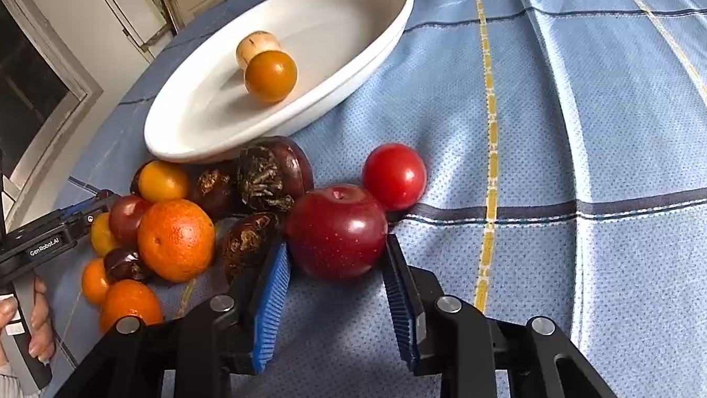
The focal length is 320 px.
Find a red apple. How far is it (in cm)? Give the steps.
Location: (336, 227)
Edges: (326, 188), (348, 279)
Size in the image = √((348 - 326)² + (279 - 188)²) = 94 px
Actual size ≈ 3.4 cm
Depth = focal length × actual size / size in the image = 320 × 3.4 / 94 = 11.6 cm
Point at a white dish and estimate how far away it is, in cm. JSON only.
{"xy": [339, 24], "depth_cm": 28.3}
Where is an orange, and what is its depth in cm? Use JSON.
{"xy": [177, 234], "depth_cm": 14.8}
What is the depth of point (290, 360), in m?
0.116
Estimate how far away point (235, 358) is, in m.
0.060
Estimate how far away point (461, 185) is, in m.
0.137
